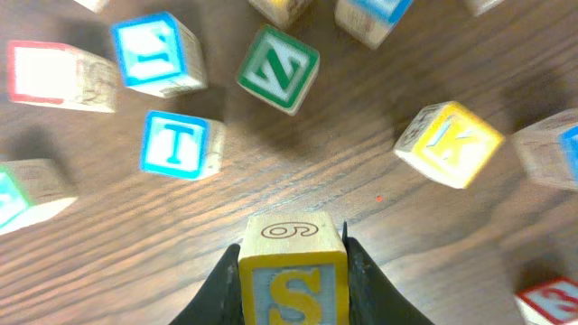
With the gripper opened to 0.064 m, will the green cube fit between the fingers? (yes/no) Yes
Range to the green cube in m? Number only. 0.13
